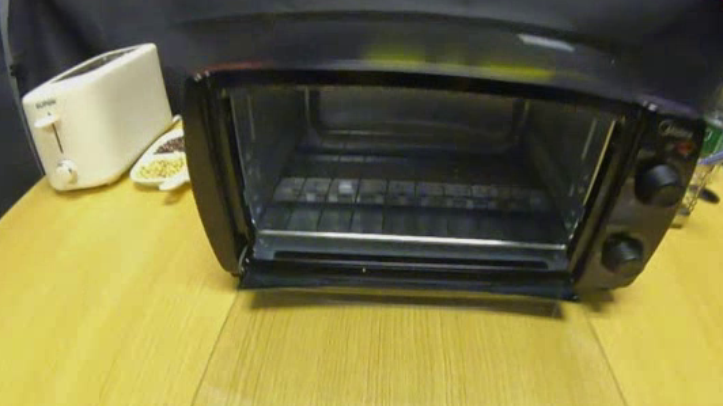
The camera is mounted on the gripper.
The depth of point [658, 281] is 12 inches.
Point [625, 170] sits 9 inches from the camera.
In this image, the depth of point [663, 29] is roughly 22 inches.
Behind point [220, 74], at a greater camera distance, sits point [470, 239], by 3 inches.
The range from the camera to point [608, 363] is 10 inches.
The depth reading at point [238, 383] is 10 inches.
